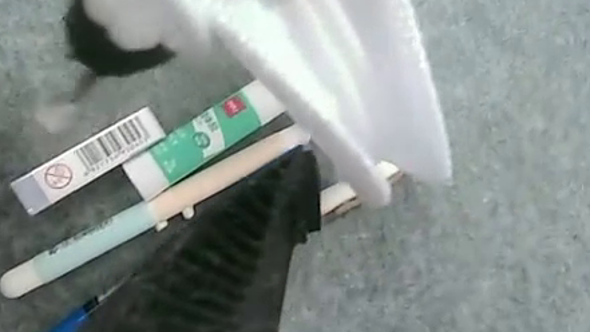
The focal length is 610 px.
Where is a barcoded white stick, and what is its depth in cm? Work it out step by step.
Location: (87, 161)
Edge pixels: (79, 144), (97, 177)
Span in the image = sqrt((97 - 79)^2 + (177 - 144)^2) = 38 px
Actual span ≈ 1.5 cm
Distance = focal length * actual span / span in the image = 610 * 1.5 / 38 = 24.1 cm
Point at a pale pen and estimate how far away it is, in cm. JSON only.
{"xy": [149, 218], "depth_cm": 25.6}
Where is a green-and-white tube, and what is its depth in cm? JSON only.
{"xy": [208, 138], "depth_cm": 26.3}
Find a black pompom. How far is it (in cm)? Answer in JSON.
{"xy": [96, 48], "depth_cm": 26.2}
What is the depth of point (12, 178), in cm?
24.7
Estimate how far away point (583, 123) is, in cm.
35.9
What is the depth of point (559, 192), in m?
0.349
